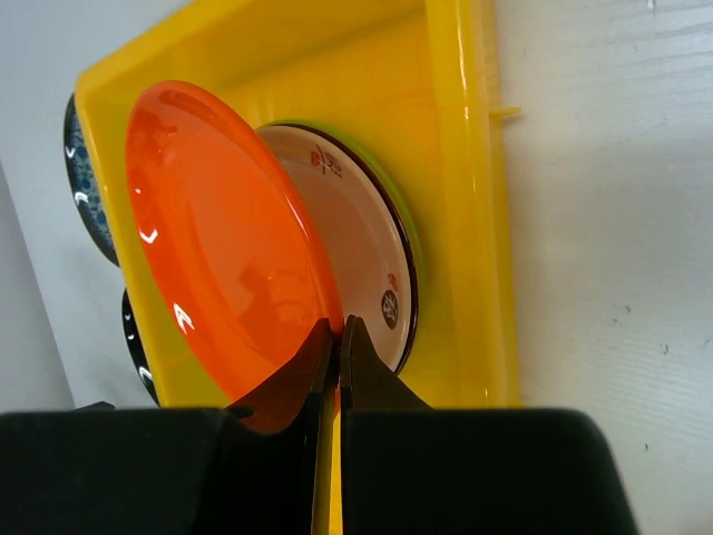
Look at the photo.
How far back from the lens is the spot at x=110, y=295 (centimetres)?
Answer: around 47.1cm
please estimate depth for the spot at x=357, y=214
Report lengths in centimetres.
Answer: around 20.7cm
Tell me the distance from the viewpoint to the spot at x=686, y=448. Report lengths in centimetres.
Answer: around 16.6cm
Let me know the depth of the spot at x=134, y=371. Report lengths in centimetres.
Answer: around 48.7cm
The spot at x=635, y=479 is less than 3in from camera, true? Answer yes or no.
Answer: no
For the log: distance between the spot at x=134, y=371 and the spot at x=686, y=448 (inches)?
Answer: around 19.5in
